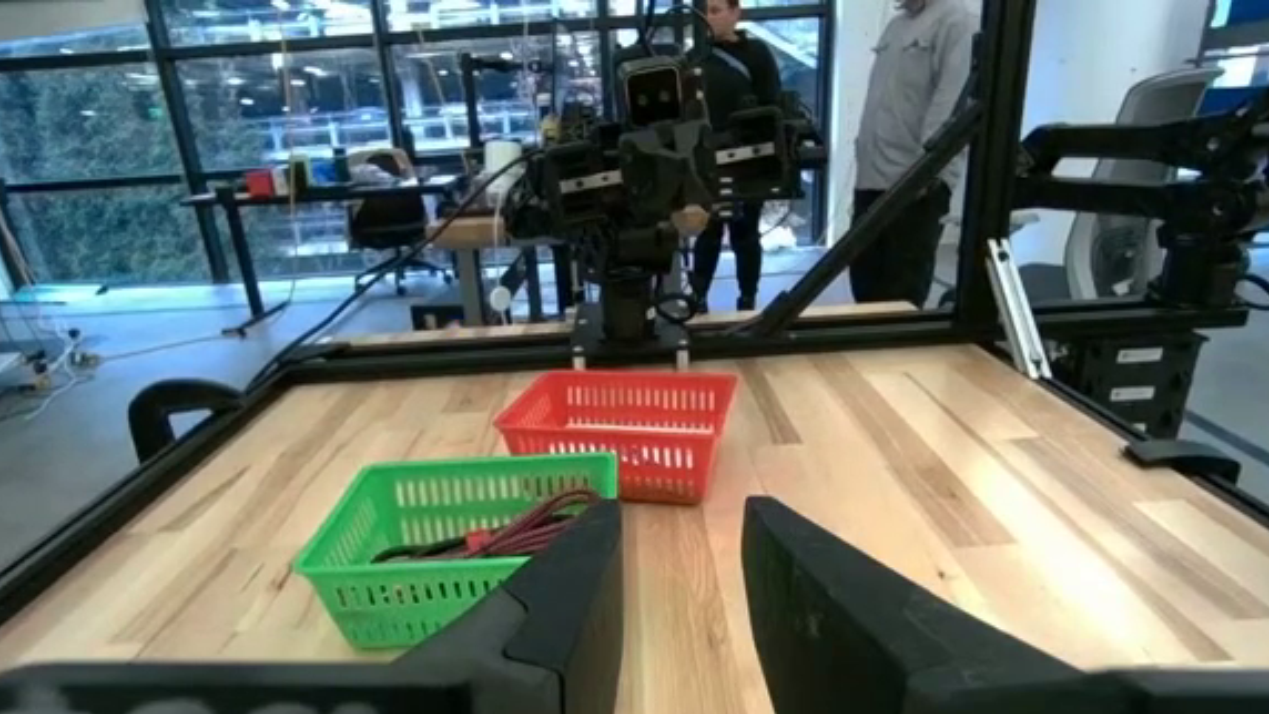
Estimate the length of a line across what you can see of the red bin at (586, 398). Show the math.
Physical size ≈ 15.4 cm
Opposite edges: (499, 431), (719, 439)
Size in the image = √((719 − 499)² + (439 − 431)²) = 220 px
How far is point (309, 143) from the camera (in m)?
3.980
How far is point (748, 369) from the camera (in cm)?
72.5
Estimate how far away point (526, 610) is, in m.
0.069
